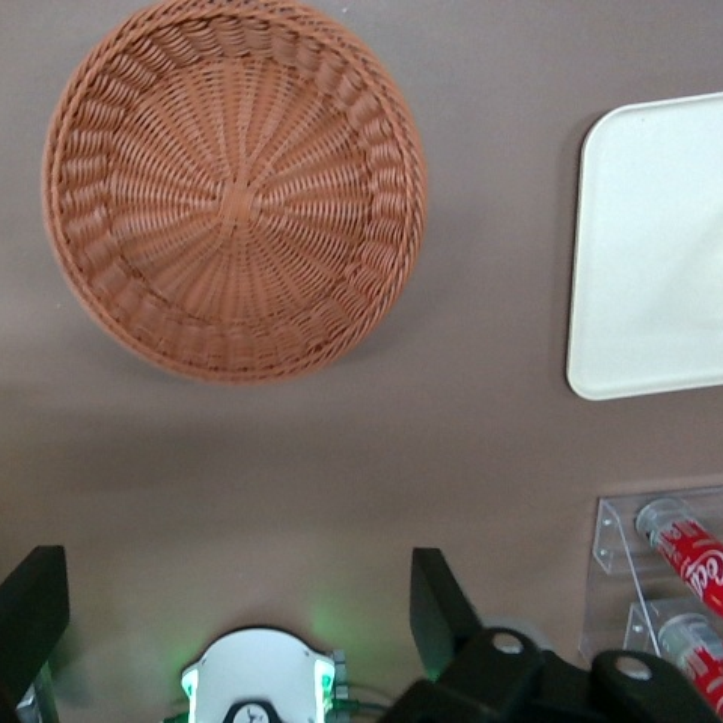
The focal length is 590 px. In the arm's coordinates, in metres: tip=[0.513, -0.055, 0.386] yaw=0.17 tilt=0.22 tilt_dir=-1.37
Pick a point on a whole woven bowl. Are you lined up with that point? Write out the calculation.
Whole woven bowl: at (234, 187)
Spot straight below the gripper: (267, 270)
Gap right in the image ≈ -0.027 m
Gap up in the image ≈ 0.070 m
Image right, in the arm's axes = (cos(yaw), sin(yaw)) = (cos(0.17), sin(0.17)) = (0.986, 0.169)
Image up, in the arm's axes = (-sin(yaw), cos(yaw)) = (-0.169, 0.986)
Move = gap right × image right + gap up × image up = -0.027 × (0.986, 0.169) + 0.070 × (-0.169, 0.986) = (-0.038, 0.064) m
Target = tip + move = (0.513, -0.055) + (-0.038, 0.064) = (0.475, 0.009) m
Distance to move = √((-0.038)² + 0.064²) = 0.074 m
Lined up (within 0.02 m)? 0.074 ≥ 0.02, so no
